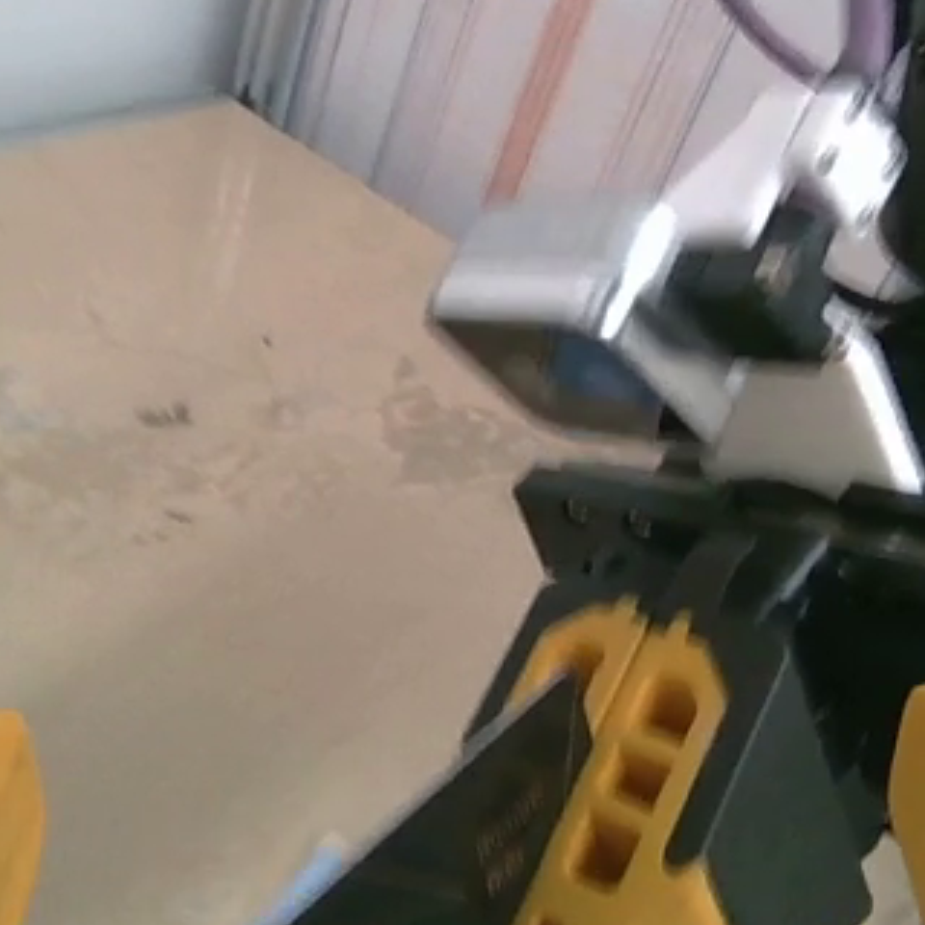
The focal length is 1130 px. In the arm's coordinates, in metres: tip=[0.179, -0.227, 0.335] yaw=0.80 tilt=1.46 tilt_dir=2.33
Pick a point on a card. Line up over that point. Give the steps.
Card: pixel (455, 859)
Spot straight below the gripper: below the image
Error right in the image ≈ 0.022 m
Error up in the image ≈ 0.034 m
Image right, in the arm's axes = (cos(yaw), sin(yaw)) = (cos(0.80), sin(0.80)) = (0.697, 0.717)
Image up, in the arm's axes = (-sin(yaw), cos(yaw)) = (-0.717, 0.697)
Move = error right · image right + error up · image up = 0.022 · (0.697, 0.717) + 0.034 · (-0.717, 0.697) = (-0.009, 0.039) m
New position = tip + move = (0.179, -0.227) + (-0.009, 0.039) = (0.170, -0.188) m
Length of the move = √((-0.009)² + 0.039²) = 0.040 m
Lined up to begin with (within 0.02 m)? 0.040 ≥ 0.02, so no
